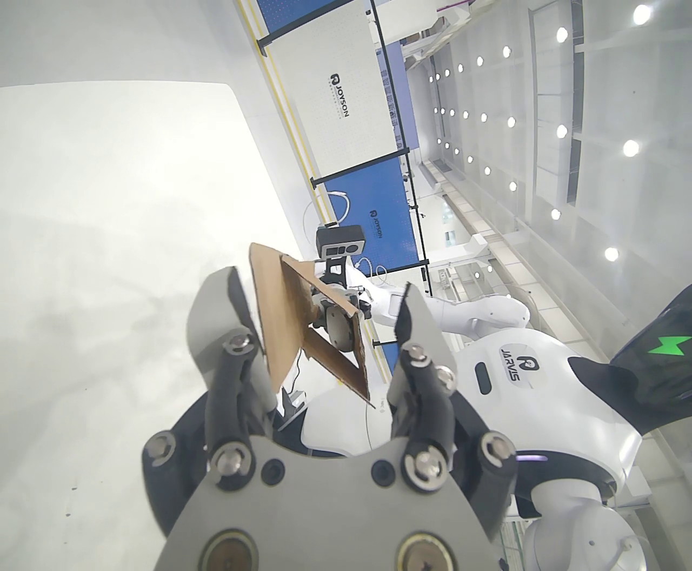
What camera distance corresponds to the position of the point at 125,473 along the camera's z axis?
0.895 ft

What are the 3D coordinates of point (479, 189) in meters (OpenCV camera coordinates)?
(3.761, -2.547, 6.384)

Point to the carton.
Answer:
(278, 319)

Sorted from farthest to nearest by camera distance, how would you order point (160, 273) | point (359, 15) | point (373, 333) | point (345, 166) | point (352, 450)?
point (373, 333), point (345, 166), point (359, 15), point (352, 450), point (160, 273)

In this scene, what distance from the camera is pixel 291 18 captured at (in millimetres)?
2294

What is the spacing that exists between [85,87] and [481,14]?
628.3 cm

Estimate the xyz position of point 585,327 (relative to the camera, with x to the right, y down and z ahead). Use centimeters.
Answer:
(438.9, 64.4, 420.3)

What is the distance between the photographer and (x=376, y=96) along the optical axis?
99.98 inches

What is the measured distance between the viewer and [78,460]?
0.764 feet

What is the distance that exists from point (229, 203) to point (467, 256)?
6405 mm

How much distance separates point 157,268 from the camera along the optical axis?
0.370m

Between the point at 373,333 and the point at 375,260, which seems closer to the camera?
the point at 375,260

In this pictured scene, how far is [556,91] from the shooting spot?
3603mm

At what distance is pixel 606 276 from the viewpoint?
3.770 meters

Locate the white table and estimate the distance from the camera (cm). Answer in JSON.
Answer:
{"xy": [108, 189], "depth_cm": 31.7}

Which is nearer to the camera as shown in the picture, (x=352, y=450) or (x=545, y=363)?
(x=545, y=363)

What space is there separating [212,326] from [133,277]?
1.063ft

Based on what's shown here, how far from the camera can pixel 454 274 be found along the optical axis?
6118mm

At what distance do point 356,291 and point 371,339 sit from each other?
416.7 cm
